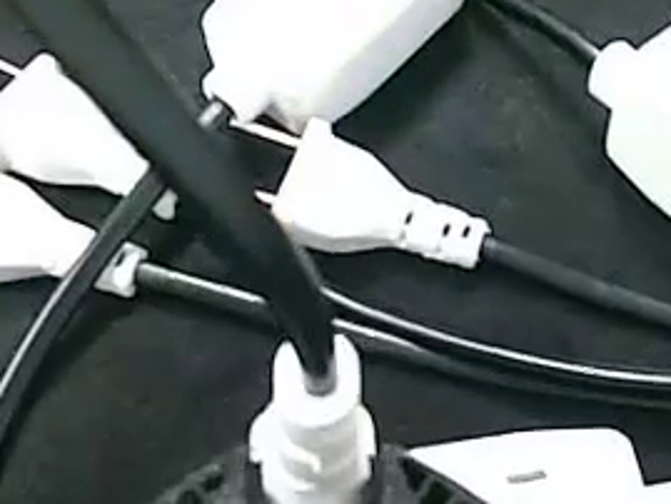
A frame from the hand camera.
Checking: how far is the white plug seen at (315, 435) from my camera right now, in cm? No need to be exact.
~12 cm

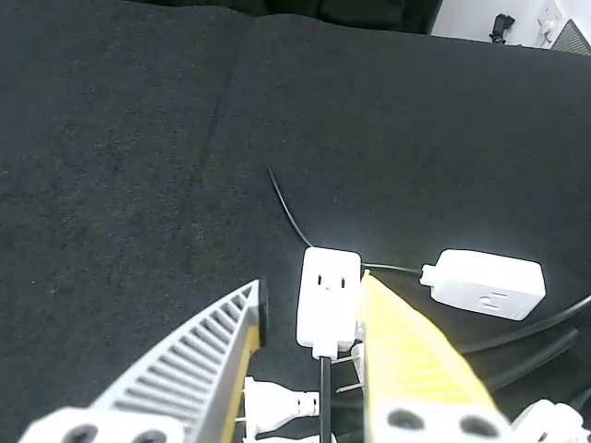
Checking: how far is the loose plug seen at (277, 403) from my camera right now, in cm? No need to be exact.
~18 cm

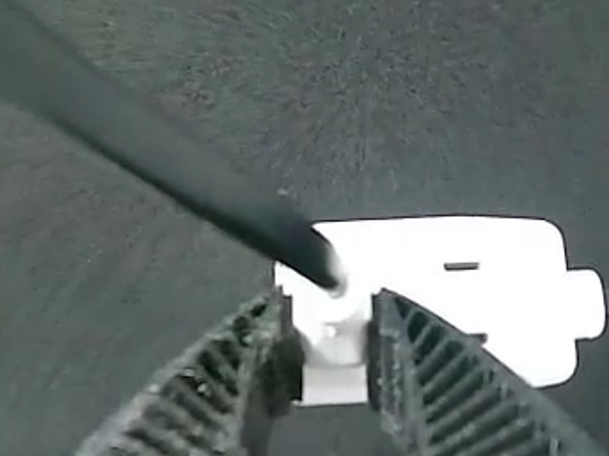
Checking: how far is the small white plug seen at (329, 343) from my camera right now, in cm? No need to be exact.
~13 cm

